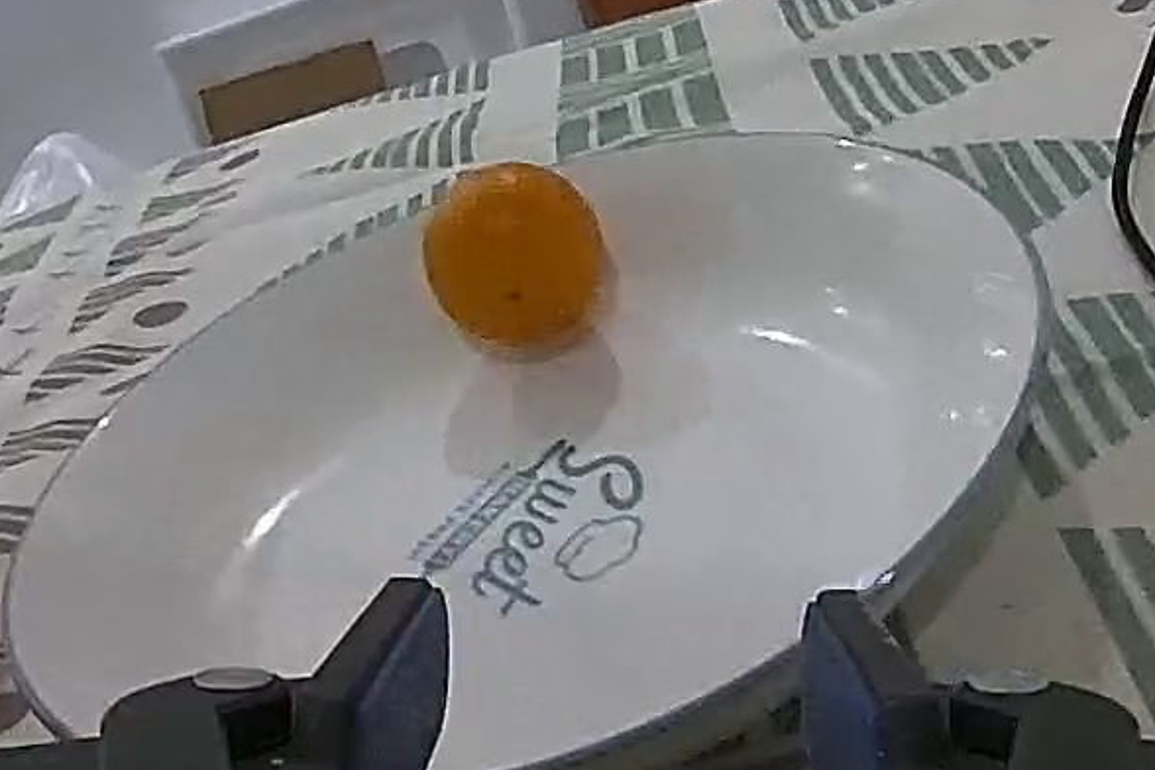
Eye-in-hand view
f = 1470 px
Q: Is the small round orange fruit @ column 515, row 258 too wide for fingers limited to a 70 mm opening? Return JSON.
A: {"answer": false}
Q: Taking the white plate @ column 798, row 382 as the starting point, is the small round orange fruit @ column 515, row 258 up or down in the frame? Return JSON.
A: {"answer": "up"}
Q: Given that the white plate @ column 798, row 382 won't move, must the small round orange fruit @ column 515, row 258 go left or right to reach it? Return JSON.
A: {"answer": "right"}
